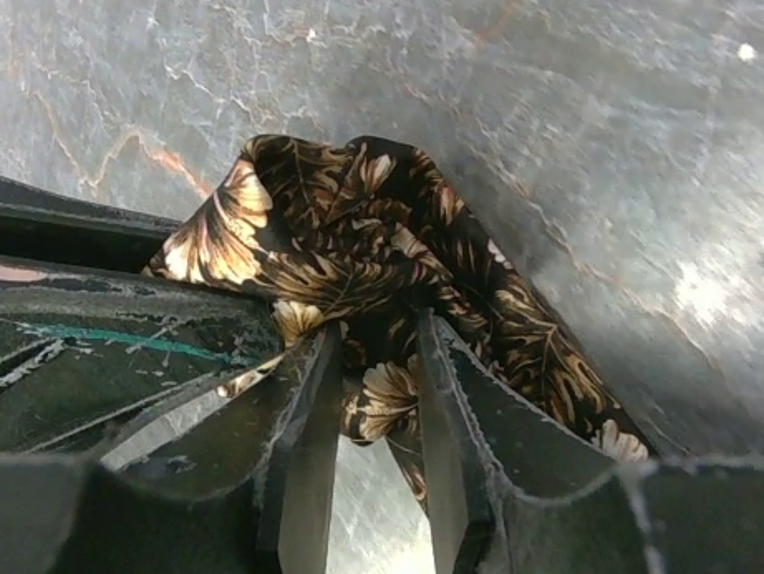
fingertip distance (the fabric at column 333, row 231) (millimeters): 33
